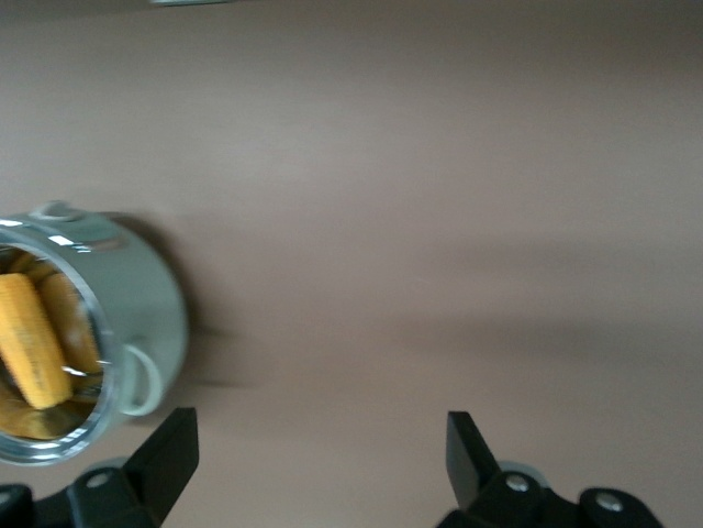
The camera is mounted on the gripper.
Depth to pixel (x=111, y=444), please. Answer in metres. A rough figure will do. 0.58 metres
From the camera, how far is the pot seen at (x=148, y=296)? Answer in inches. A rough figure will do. 18 inches
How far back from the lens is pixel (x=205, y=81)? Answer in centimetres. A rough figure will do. 46 centimetres
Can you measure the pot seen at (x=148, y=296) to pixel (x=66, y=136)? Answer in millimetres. 235 millimetres
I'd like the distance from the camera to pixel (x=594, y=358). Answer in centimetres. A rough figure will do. 44 centimetres
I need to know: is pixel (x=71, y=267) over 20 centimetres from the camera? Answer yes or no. yes
